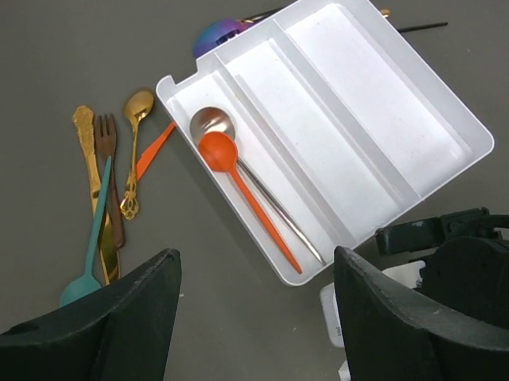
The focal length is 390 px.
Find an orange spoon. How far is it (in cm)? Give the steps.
Position in the image: (218, 148)
Opposite edges: (207, 133), (301, 268)
Size in the image = sqrt((301 - 207)^2 + (268 - 133)^2) = 165 px
Physical size: about 17.2 cm
Depth = focal length * physical size / size in the image = 390 * 17.2 / 165 = 40.7 cm
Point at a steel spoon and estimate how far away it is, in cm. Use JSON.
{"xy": [209, 119], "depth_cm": 41.5}
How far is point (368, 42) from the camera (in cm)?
46.5
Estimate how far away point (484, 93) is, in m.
0.45
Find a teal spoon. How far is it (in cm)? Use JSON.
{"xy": [84, 285], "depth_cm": 39.3}
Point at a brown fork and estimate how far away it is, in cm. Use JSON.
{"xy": [106, 126], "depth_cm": 44.4}
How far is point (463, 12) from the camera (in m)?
0.48
